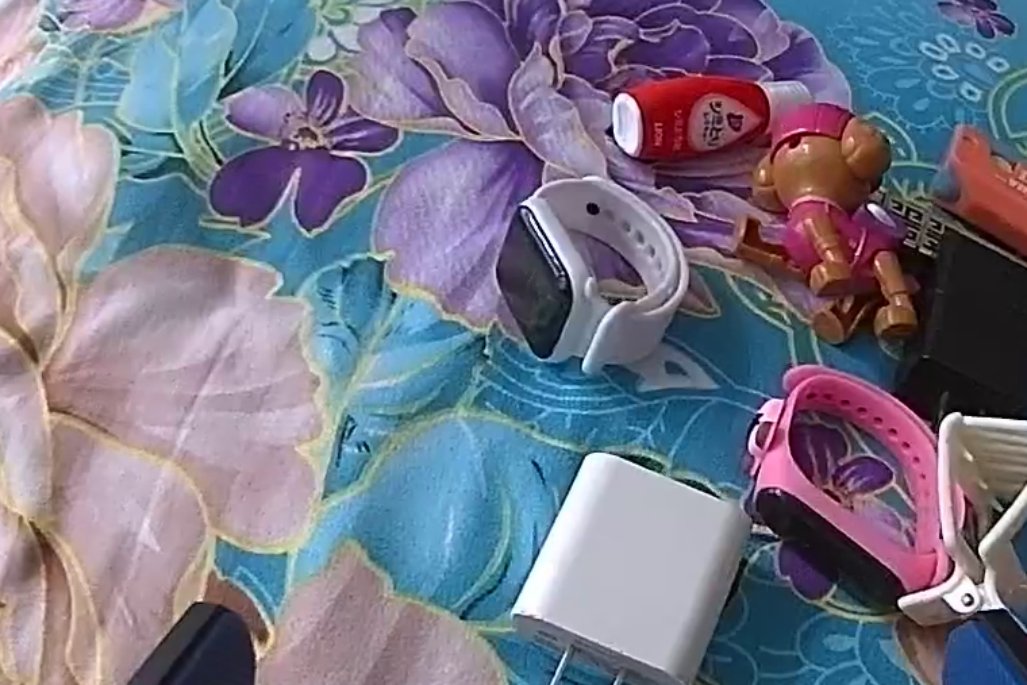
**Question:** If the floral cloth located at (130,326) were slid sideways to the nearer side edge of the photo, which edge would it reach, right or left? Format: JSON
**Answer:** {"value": "left"}

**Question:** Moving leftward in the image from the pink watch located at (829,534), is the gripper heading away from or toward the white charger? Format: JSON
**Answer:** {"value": "toward"}

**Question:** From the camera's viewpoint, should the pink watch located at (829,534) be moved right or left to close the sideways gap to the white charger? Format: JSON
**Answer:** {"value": "left"}

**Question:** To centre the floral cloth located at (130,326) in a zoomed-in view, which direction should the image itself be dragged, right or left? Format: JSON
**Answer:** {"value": "right"}

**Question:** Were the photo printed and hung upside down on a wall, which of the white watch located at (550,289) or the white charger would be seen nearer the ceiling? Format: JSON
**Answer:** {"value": "the white charger"}

